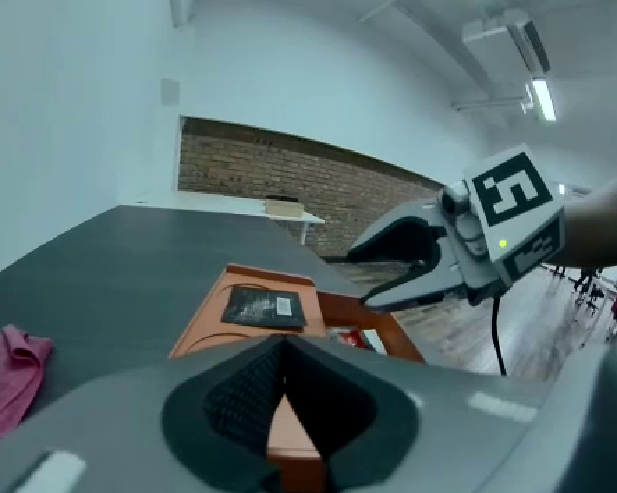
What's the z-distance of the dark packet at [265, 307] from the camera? In camera coordinates, the dark packet at [265, 307] has a depth of 236 mm.
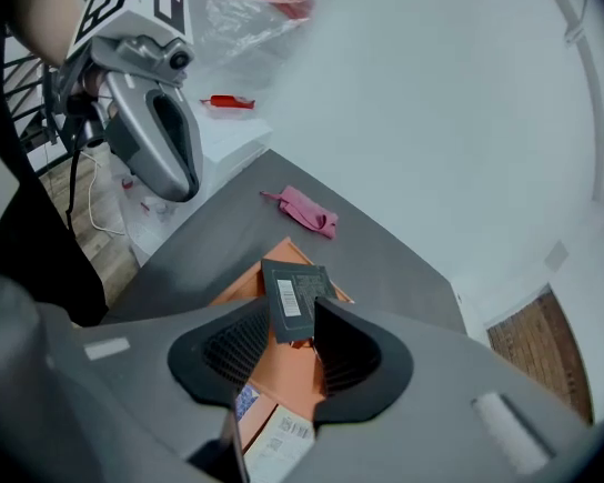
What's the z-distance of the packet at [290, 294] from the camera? In camera coordinates, the packet at [290, 294] has a depth of 156 mm.
